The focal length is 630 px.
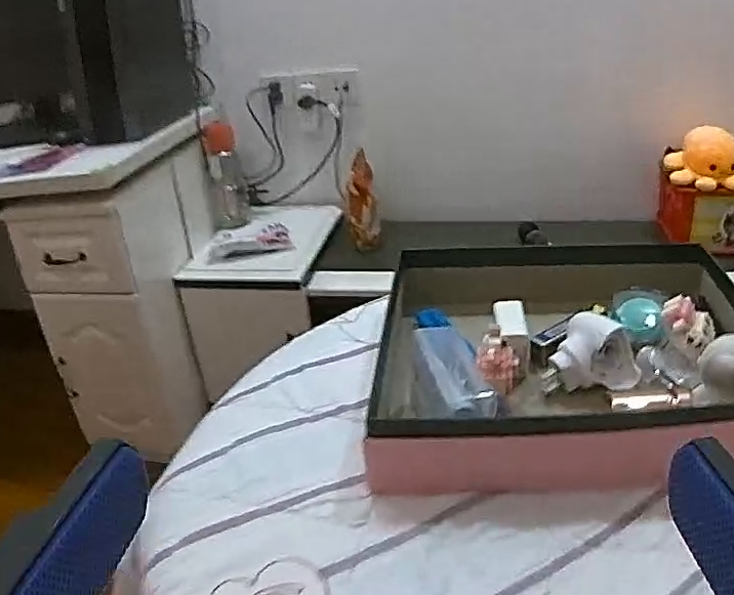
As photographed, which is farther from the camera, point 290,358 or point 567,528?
point 290,358

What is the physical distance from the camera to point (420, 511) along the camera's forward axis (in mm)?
366

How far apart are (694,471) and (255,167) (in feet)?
5.230

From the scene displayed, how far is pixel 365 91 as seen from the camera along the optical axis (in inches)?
58.11

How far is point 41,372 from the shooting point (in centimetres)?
184.0

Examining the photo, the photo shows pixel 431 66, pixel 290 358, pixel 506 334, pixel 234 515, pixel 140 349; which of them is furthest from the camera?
pixel 431 66

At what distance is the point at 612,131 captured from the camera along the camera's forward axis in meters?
1.409

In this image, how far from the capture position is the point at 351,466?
406mm

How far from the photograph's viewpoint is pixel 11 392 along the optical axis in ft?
5.749

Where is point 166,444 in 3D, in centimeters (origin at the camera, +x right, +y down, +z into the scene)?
(-47.6, 35.2, 142.1)

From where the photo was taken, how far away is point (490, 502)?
0.365m

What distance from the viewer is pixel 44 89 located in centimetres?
142.9

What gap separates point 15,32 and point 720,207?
1.788 meters

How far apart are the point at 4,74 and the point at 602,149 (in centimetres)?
157.9

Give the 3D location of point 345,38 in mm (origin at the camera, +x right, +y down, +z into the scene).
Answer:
(-55, -618, 1423)

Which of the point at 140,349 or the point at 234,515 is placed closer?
the point at 234,515

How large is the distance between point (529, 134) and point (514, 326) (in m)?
1.110

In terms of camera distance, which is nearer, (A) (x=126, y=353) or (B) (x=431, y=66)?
(A) (x=126, y=353)

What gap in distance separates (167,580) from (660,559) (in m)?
0.279

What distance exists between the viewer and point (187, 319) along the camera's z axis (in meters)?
1.410

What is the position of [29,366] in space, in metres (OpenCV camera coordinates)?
(-1.118, 0.239, 1.873)

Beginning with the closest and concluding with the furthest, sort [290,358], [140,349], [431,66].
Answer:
1. [290,358]
2. [140,349]
3. [431,66]

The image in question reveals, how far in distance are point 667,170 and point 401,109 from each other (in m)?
0.649
